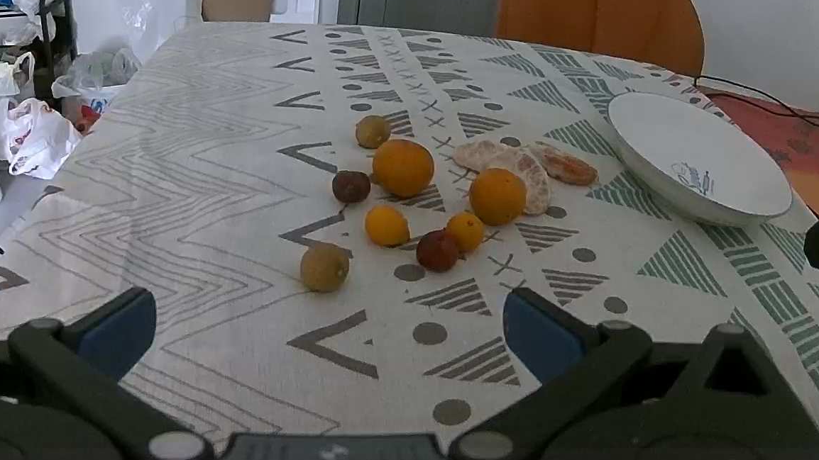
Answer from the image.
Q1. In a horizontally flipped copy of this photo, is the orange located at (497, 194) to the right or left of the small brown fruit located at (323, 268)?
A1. Left

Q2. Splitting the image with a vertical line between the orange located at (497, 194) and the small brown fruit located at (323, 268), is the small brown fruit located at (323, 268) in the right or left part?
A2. Left

